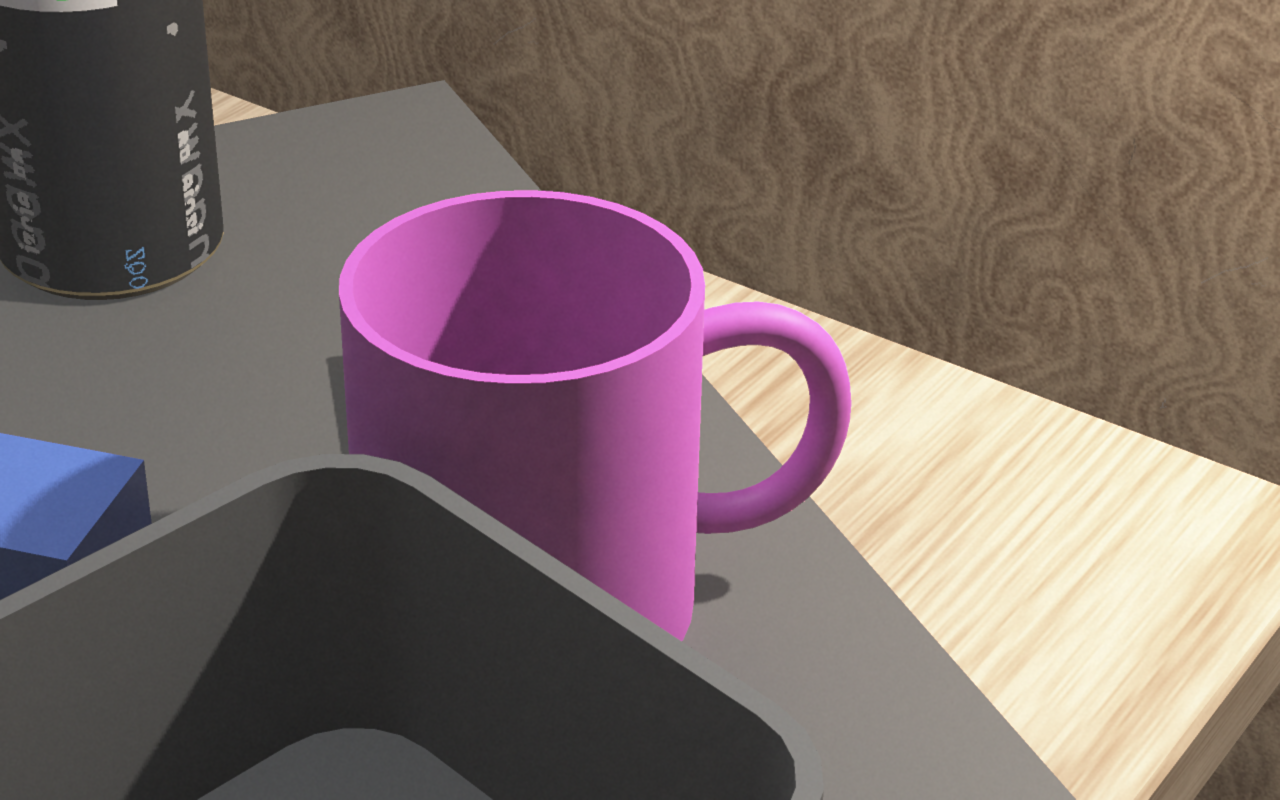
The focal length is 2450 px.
**Which is closer: the spot at [195, 533], the spot at [1051, 298]? Answer in a sentence.**
The spot at [195, 533] is closer to the camera.

**What's farther from the viewpoint: the spot at [496, 494] or the spot at [62, 177]? Answer in a sentence.**
It's the spot at [62, 177].

**Find the distance between the mug at [576, 431] and the camera. (in inches) A rough figure will do. Answer in a sentence.**
It's roughly 20 inches from the lens.

**The spot at [365, 760]: less than 30 inches from camera?**
yes

**Compare the spot at [463, 478] with the spot at [202, 491]: which one is closer to the camera? Answer in a sentence.**
The spot at [463, 478] is in front.

